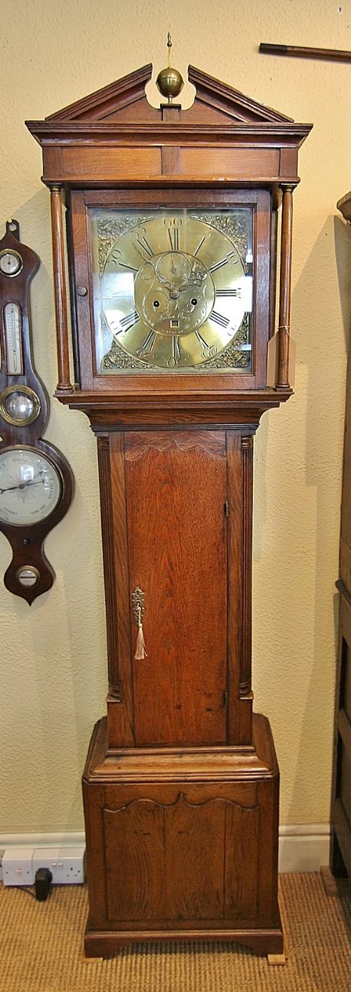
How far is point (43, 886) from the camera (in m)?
1.854
